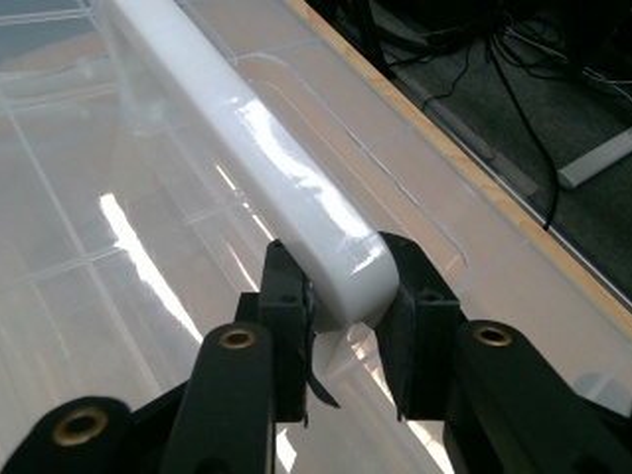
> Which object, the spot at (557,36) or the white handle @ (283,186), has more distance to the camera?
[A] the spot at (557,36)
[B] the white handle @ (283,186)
A
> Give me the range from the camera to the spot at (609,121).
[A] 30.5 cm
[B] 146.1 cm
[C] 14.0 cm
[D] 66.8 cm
B
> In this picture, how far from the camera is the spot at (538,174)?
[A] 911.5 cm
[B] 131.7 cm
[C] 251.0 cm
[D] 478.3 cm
B
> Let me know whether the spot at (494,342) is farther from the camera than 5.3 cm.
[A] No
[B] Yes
B
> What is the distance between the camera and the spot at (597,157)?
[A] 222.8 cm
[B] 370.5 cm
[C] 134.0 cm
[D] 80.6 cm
C
